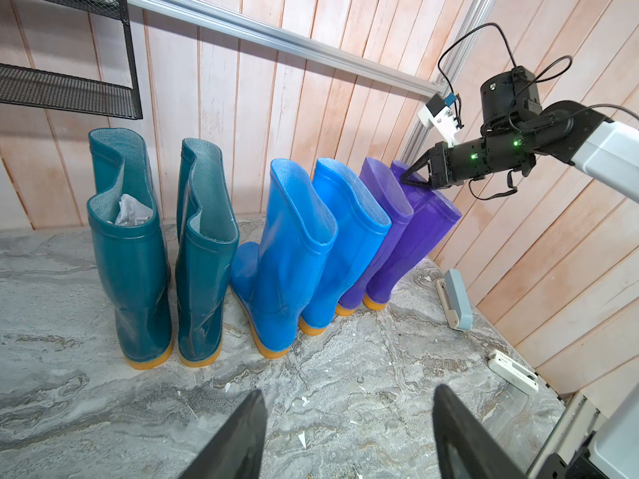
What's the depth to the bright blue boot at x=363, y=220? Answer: ~13.8 inches.
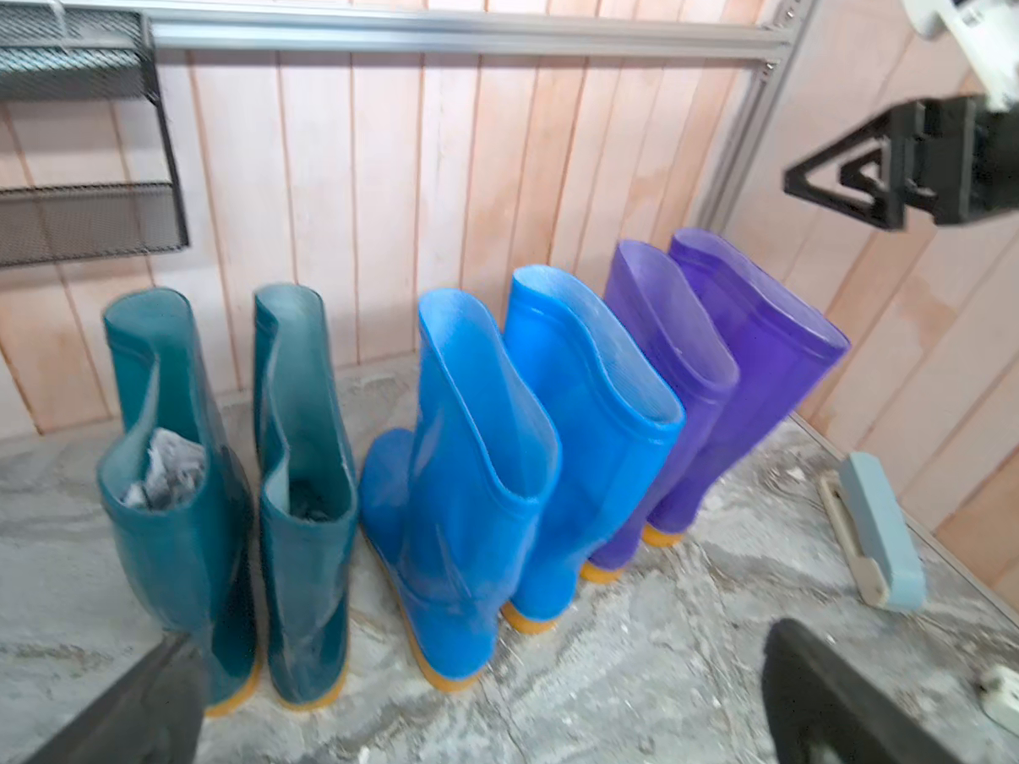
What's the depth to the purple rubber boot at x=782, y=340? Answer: ~16.7 inches.
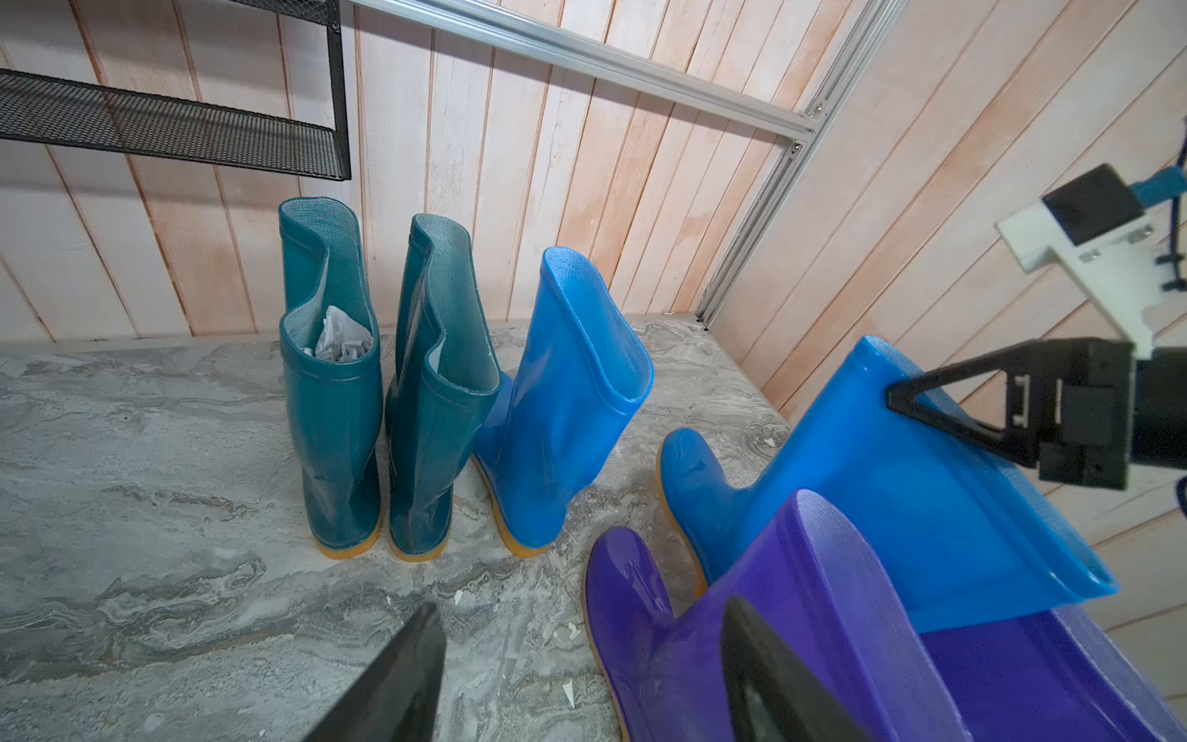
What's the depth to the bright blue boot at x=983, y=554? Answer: ~9.9 inches.
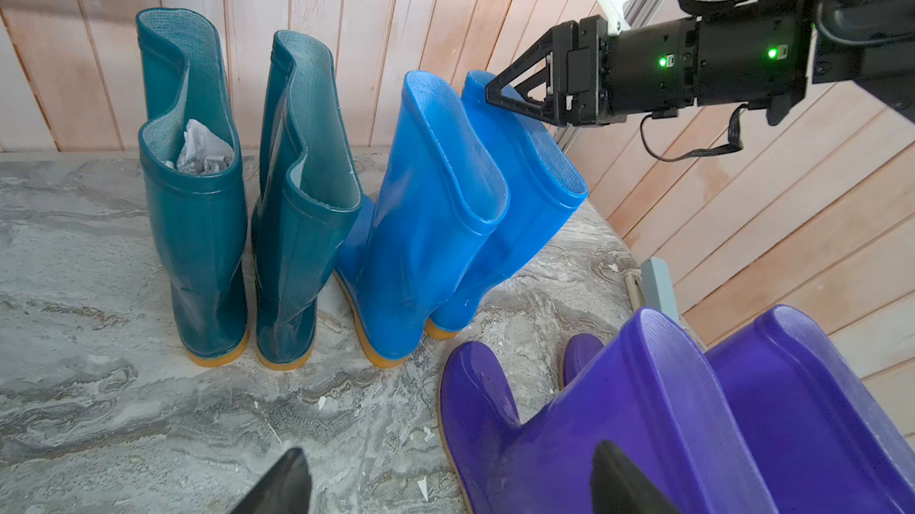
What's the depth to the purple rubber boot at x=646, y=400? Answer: ~8.5 inches.
